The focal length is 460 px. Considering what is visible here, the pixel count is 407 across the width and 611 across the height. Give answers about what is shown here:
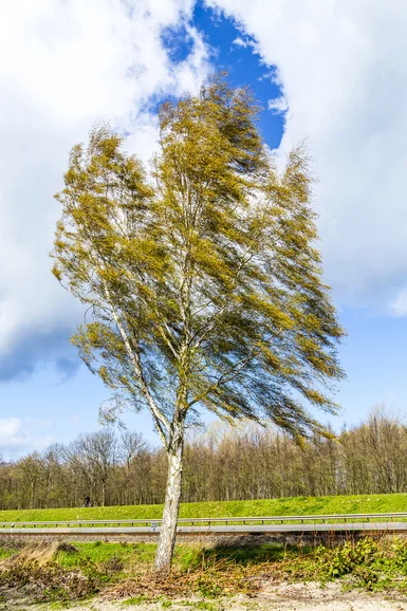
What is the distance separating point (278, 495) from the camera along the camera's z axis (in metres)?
48.8

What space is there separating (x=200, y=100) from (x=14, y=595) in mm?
12960

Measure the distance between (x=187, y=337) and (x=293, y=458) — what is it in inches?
1600

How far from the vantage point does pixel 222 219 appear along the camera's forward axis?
11865 millimetres

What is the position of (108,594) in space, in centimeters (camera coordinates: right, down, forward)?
(-182, 553, 886)

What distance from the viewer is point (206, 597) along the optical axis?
825 cm

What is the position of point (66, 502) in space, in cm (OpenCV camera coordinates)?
(-1824, 2614, 6143)

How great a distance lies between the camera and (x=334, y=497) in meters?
27.6

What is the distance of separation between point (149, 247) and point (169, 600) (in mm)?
7540

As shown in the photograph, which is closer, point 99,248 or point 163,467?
point 99,248

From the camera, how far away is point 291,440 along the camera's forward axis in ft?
39.1

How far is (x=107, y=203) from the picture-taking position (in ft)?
43.0

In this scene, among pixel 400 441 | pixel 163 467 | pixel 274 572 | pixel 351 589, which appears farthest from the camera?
pixel 163 467

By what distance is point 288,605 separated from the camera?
24.0 ft

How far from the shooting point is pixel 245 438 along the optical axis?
2236 inches

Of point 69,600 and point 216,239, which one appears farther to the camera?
point 216,239

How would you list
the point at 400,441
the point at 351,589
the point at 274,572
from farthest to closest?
the point at 400,441 → the point at 274,572 → the point at 351,589

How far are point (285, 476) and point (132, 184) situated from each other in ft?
140

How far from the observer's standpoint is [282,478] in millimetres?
48470

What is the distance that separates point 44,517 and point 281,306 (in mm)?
37218

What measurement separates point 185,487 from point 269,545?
36.6 metres

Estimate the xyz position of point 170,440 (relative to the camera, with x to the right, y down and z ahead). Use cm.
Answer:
(-81, 333, 1146)

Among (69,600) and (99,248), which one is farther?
(99,248)
